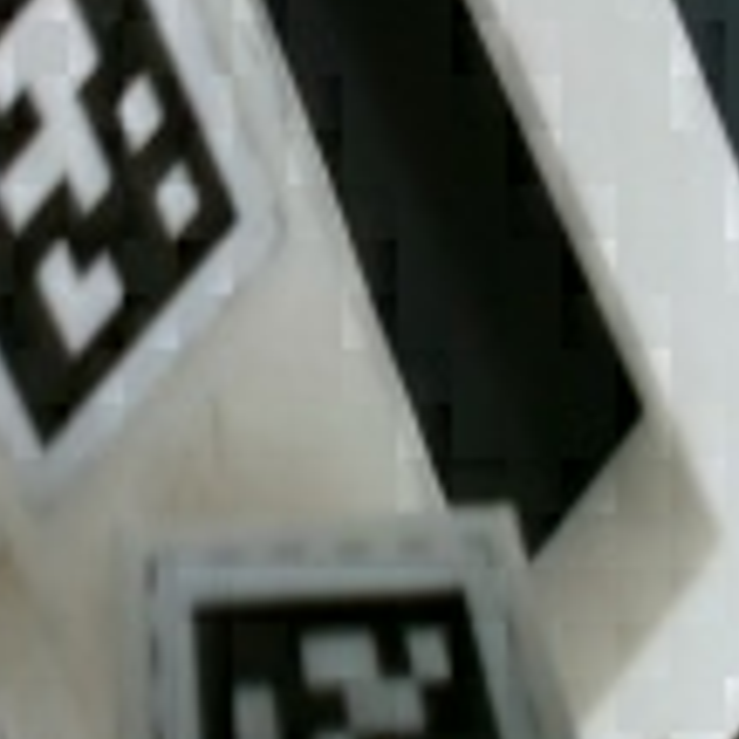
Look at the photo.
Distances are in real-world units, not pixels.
range the spot at pixel 283,140 to the spot at pixel 366,448: 2.4 cm.
viewer distance to the spot at pixel 160,345: 12.7 cm.
the spot at pixel 400,455 distance from lens: 13.7 cm.
